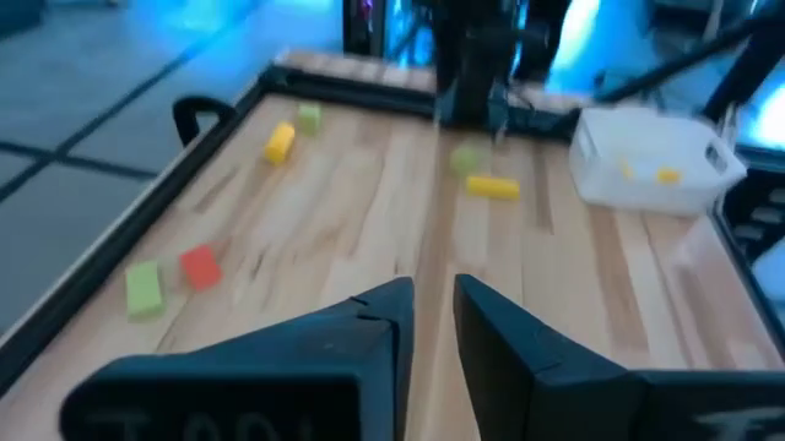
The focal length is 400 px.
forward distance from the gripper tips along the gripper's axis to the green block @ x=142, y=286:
10.2 inches
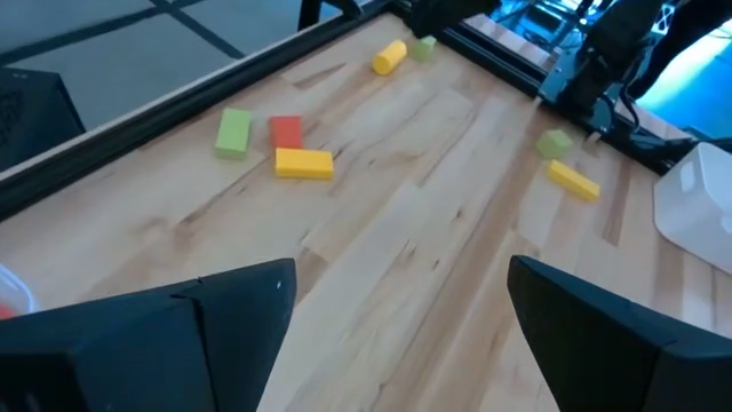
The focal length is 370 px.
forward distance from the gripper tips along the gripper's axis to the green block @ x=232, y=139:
11.5 inches
